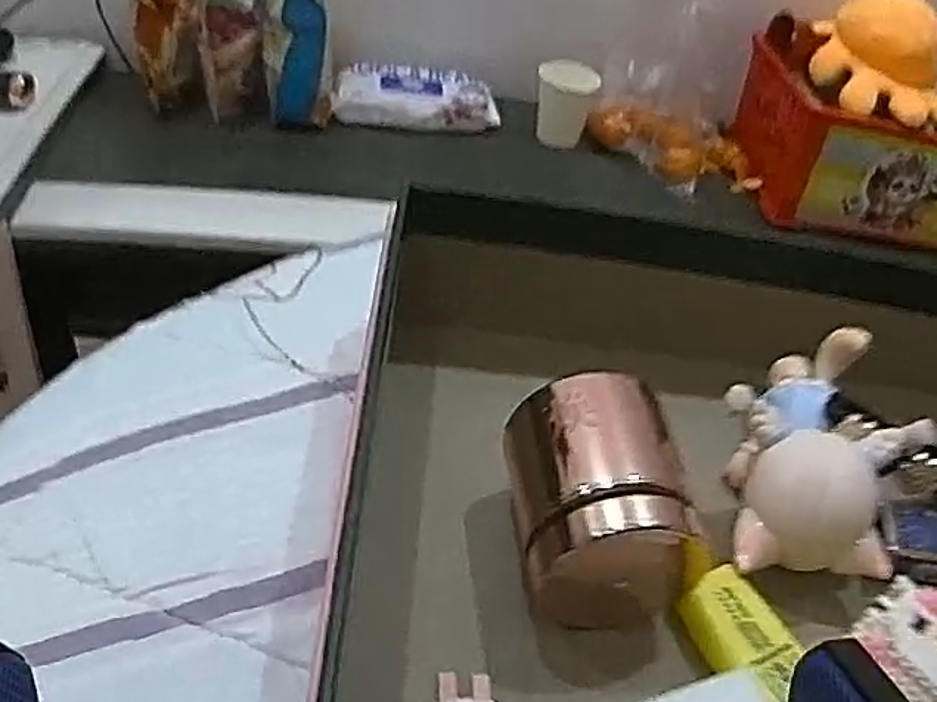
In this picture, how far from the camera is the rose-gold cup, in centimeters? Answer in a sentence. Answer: The rose-gold cup appears at a camera distance of 22.1 cm.
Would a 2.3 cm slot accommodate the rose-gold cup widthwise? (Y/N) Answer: N
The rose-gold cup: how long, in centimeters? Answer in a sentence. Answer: In the real world, the longest dimension of the rose-gold cup is about 6.8 cm.
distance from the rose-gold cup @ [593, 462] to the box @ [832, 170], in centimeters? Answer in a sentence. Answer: As the crow flies, the rose-gold cup @ [593, 462] to the box @ [832, 170] is 89.5 cm.
